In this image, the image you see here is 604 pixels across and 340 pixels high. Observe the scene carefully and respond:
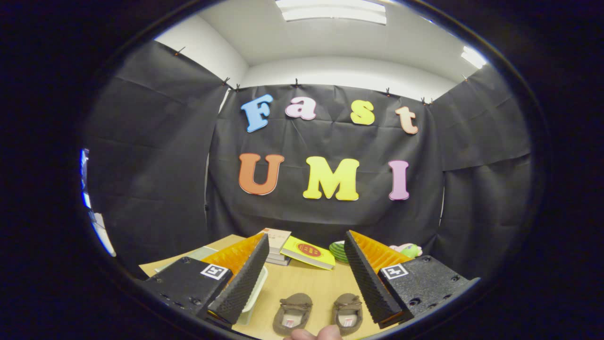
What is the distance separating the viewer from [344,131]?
1011 millimetres

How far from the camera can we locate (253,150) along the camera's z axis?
3.518 ft

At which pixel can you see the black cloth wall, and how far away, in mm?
[325, 156], 1008 mm

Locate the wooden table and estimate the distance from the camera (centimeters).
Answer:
(302, 283), 46.0 centimeters

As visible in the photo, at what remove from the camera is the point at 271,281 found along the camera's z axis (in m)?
0.455

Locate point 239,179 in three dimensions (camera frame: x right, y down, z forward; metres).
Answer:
(-0.490, 0.030, 1.036)

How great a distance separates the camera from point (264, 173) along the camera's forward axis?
40.33 inches

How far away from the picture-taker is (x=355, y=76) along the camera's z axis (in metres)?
1.254

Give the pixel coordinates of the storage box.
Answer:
[255, 295]

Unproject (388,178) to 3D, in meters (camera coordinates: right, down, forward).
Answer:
(0.536, 0.017, 0.932)

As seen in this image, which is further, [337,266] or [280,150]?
[280,150]

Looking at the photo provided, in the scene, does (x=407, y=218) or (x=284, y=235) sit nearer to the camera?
(x=284, y=235)

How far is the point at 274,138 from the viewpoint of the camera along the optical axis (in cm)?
107.0

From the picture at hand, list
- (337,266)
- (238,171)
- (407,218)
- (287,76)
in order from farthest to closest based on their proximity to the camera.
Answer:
(287,76)
(238,171)
(407,218)
(337,266)

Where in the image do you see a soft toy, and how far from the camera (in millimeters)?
(406, 249), 550 millimeters

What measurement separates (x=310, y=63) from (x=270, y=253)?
2.151 metres

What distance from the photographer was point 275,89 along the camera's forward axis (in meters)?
1.136

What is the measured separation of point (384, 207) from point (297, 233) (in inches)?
23.77

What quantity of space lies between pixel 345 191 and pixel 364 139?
435mm

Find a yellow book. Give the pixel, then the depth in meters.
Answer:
(309, 252), 0.641 meters

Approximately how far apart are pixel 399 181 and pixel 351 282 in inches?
30.90

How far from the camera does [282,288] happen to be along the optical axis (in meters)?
0.413
